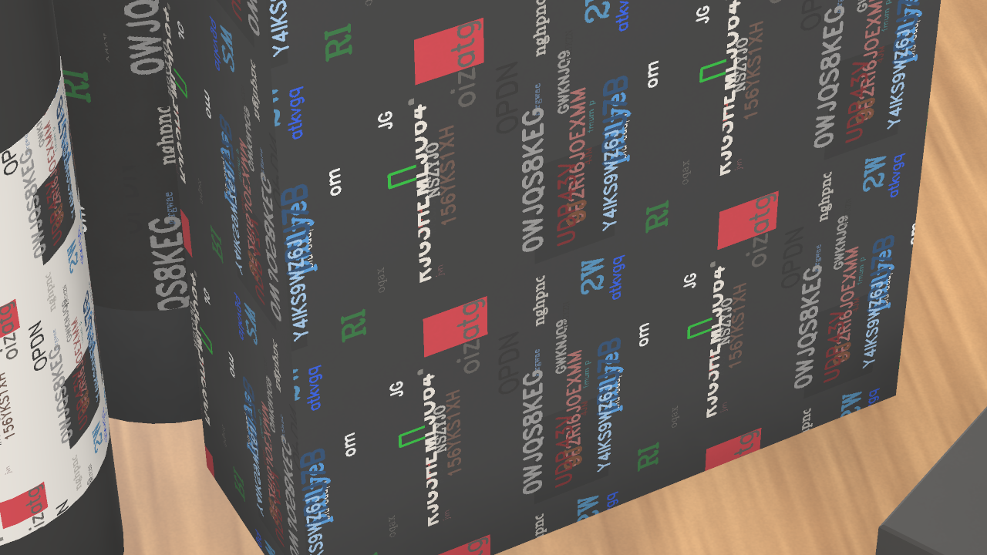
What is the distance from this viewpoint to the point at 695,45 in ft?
2.159

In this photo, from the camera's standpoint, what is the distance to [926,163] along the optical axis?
0.848 metres

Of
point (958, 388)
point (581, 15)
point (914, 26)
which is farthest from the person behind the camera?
point (958, 388)

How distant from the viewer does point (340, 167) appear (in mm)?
627

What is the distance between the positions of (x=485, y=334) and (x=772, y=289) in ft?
0.271

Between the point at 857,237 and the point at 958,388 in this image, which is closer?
the point at 857,237

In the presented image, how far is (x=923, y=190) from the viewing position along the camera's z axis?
0.839 metres

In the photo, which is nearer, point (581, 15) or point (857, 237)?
point (581, 15)

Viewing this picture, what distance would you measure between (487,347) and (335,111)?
0.298ft

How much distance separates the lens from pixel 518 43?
24.85 inches

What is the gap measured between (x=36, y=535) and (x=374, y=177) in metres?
0.127

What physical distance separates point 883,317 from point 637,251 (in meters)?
0.092

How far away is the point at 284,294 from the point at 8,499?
86mm

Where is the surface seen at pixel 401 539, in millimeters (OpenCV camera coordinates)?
(-22, 64, 711)

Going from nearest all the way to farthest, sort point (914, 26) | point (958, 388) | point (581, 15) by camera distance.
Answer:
1. point (581, 15)
2. point (914, 26)
3. point (958, 388)

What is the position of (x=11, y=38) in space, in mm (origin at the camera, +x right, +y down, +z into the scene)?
(-100, -49, 604)

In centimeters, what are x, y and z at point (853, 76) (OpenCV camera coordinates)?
(8.5, -4.7, 69.0)

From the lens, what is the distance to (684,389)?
729 mm

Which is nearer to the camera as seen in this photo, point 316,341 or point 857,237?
point 316,341

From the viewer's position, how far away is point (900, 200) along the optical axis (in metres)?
0.726

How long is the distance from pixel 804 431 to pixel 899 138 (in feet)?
0.303

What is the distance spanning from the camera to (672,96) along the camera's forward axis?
664 mm

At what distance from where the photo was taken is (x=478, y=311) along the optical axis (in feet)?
2.217
